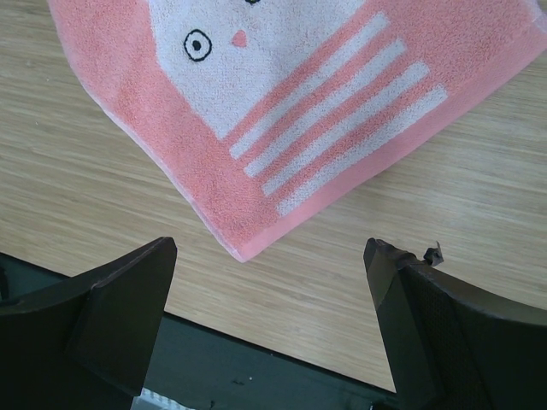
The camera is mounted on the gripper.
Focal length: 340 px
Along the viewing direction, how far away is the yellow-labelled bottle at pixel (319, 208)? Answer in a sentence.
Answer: This photo doesn't show any yellow-labelled bottle.
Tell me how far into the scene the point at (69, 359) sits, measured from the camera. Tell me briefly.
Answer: 7.4 centimeters, roughly.
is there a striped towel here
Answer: Yes.
